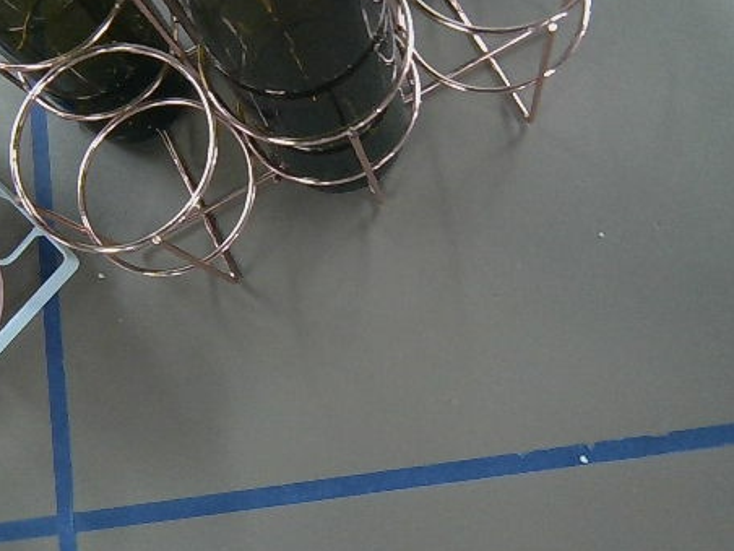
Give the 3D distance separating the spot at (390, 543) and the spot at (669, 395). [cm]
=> 15.2 centimeters
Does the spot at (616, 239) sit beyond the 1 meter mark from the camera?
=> no
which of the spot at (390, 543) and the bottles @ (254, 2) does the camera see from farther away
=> the spot at (390, 543)
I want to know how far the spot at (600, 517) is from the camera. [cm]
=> 36.5 centimeters
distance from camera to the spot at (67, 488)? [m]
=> 0.393 meters
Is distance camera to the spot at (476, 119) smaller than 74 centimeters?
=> yes
